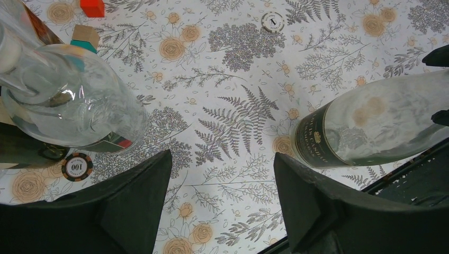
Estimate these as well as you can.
**Question:** Is the open-necked wine bottle at (384, 121) sitting left or right of the fingertips? Tell me briefly.
**Answer:** Should be right.

**Question:** Is the poker chip at (77, 163) sitting left or right of the fingertips? Tell me briefly.
**Answer:** Should be left.

**Question:** how far forward must the claw go to be level with the open-necked wine bottle at (384, 121)
[inches] No need to be exact. Tell me briefly.
**Answer:** Roughly 2 inches ahead of the tips.

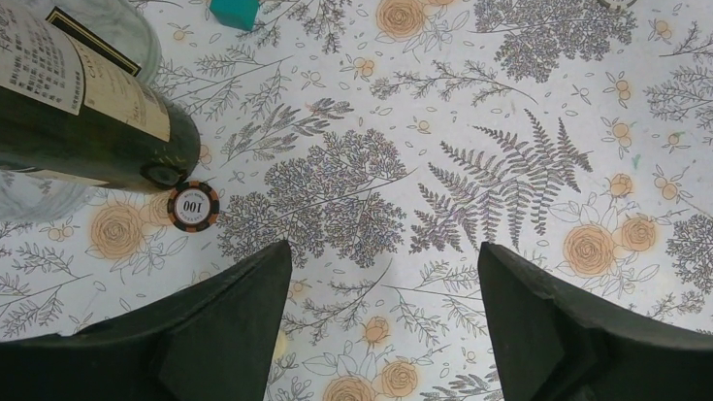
**Question:** Is the wine bottle at (74, 122) sitting left or right of the fingertips? Tell me briefly.
**Answer:** Should be left.

**Question:** Is the poker chip at (194, 197) sitting left or right of the fingertips? Tell me briefly.
**Answer:** Should be left.

**Question:** how far forward must the claw go to be level with the wine bottle at (74, 122)
[inches] No need to be exact. Tell me briefly.
**Answer:** Roughly 3 inches ahead of the tips.

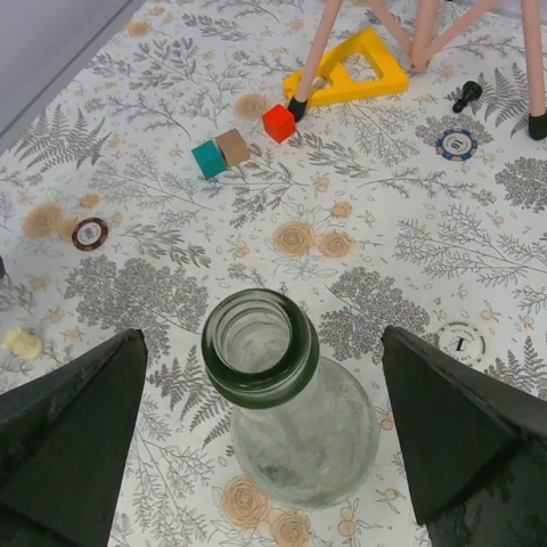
**Question:** Is the teal cube at (209, 156) sitting left or right of the fingertips? Tell me briefly.
**Answer:** Should be left.

**Question:** Is the round token at (457, 145) sitting left or right of the fingertips? Tell me briefly.
**Answer:** Should be right.

**Question:** how far forward must the claw go to be level with the teal cube at (209, 156)
[inches] No need to be exact. Tell me briefly.
**Answer:** Roughly 13 inches ahead of the tips.

